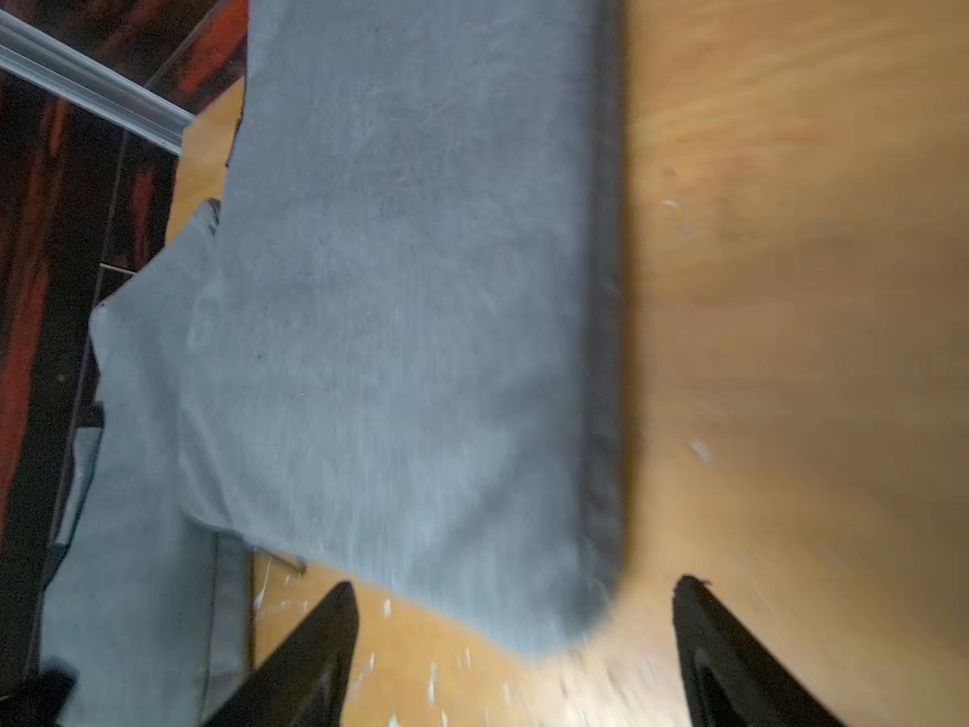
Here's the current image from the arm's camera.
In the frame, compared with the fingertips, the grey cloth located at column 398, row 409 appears higher.
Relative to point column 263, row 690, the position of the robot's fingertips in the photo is higher.
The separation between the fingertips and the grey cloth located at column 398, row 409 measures 87 millimeters.
